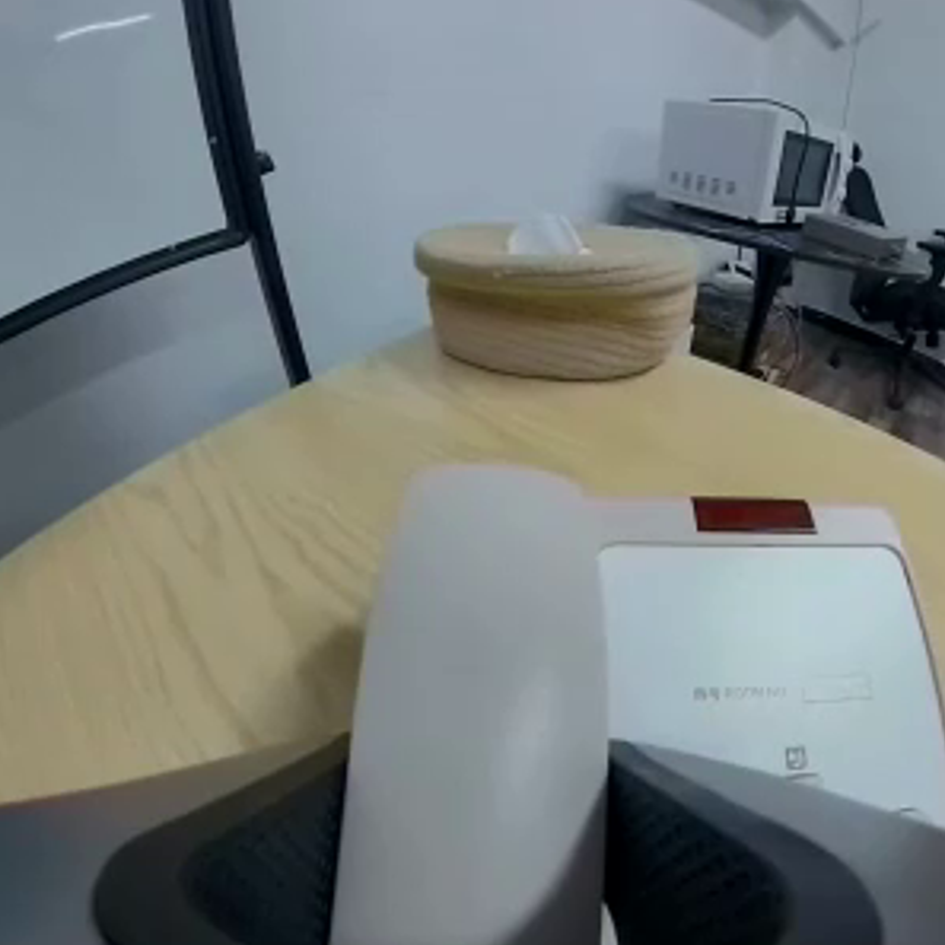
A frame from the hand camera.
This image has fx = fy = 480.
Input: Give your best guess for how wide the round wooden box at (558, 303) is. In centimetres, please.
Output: 8.8
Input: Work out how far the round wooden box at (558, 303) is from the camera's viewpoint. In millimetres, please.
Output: 298
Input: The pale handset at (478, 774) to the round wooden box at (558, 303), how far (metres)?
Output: 0.293
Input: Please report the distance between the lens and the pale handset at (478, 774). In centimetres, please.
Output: 7.7
